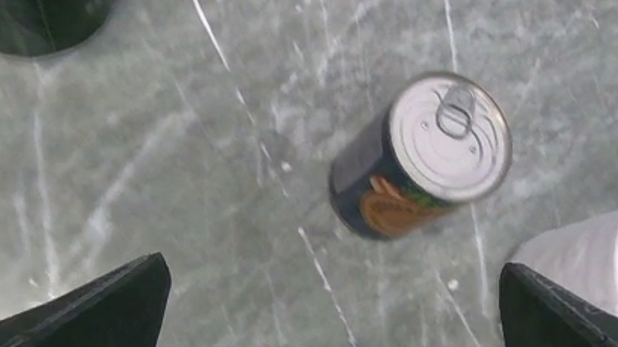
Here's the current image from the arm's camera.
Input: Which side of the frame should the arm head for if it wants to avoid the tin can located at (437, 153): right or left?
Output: left
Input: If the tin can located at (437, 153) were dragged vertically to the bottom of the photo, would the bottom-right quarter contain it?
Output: yes
